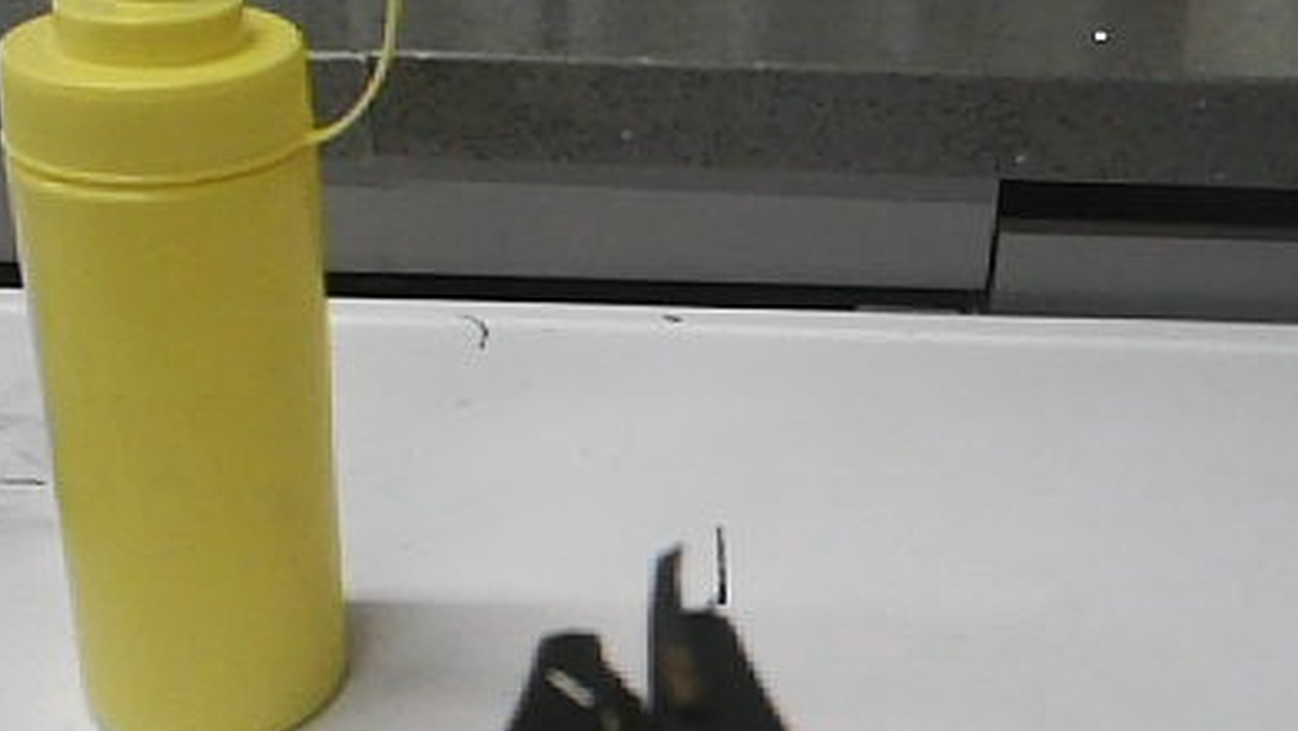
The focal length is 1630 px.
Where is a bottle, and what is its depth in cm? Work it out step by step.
Position in the image: (161, 141)
Edge pixels: (31, 316), (324, 280)
Size in pixels = sqrt((324 - 31)^2 + (316 - 280)^2) = 295 px
Actual size: about 6.0 cm
Depth = focal length * actual size / size in pixels = 1630 * 6.0 / 295 = 33.2 cm
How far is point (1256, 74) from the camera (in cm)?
55.8
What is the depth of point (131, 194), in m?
0.320
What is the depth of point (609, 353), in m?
0.574
